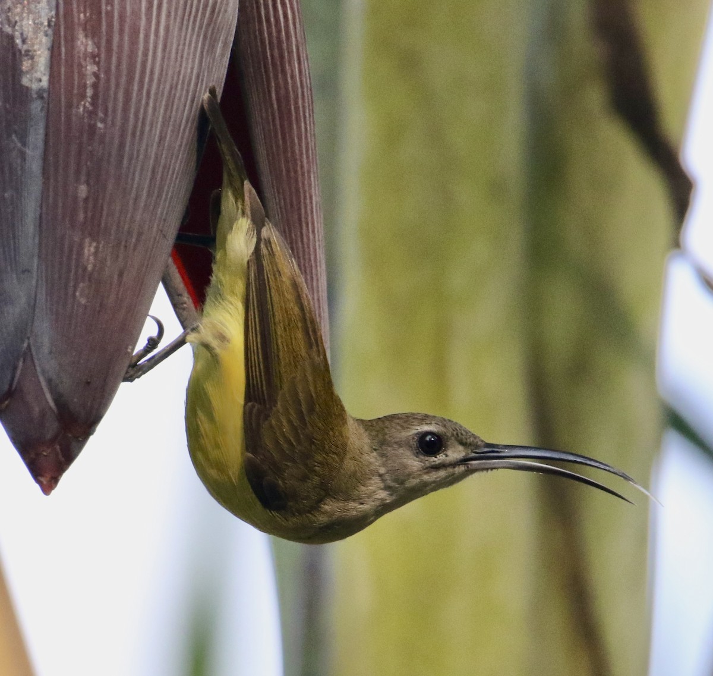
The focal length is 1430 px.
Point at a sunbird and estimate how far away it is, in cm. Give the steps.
Position in the image: (299, 406)
Edge pixels: (203, 99), (399, 505)
Size in the image = sqrt((399 - 203)^2 + (505 - 99)^2) = 451 px
True size: about 7.7 cm
Depth = focal length * true size / size in the image = 1430 * 7.7 / 451 = 24.4 cm
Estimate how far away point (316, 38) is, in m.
0.210
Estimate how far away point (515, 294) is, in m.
0.225
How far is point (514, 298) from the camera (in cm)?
22.5
